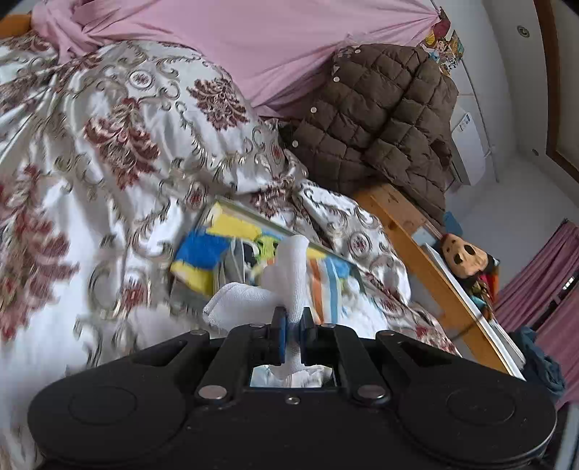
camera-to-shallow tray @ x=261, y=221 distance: 56.6 cm.
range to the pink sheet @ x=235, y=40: 71.6 cm.
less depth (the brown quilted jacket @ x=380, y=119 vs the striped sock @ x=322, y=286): The striped sock.
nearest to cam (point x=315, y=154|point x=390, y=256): Point x=390, y=256.
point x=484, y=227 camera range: 239.8 cm.
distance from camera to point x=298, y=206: 76.8 cm.
